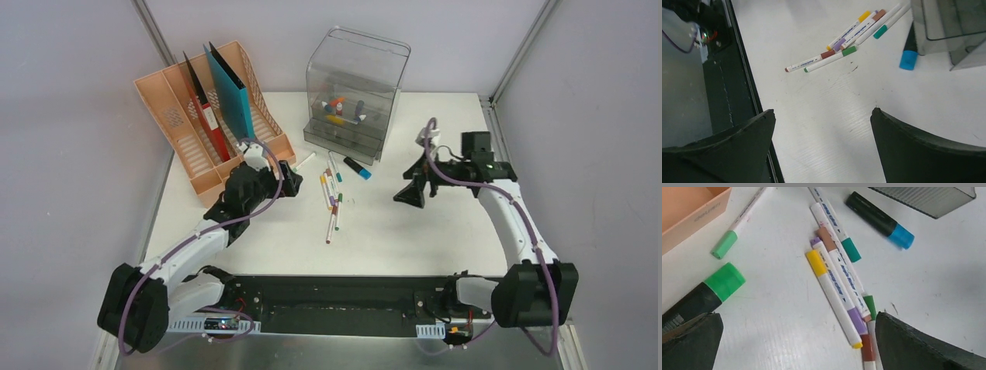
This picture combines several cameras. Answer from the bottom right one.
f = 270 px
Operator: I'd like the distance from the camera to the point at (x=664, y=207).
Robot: 25.1 centimetres
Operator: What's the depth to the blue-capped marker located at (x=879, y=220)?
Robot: 36.3 centimetres
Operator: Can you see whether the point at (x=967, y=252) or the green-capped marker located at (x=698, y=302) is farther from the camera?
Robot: the point at (x=967, y=252)
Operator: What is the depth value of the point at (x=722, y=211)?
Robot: 27.4 centimetres
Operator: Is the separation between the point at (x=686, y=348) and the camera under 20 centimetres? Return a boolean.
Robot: true
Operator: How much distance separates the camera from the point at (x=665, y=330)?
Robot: 21.3 centimetres
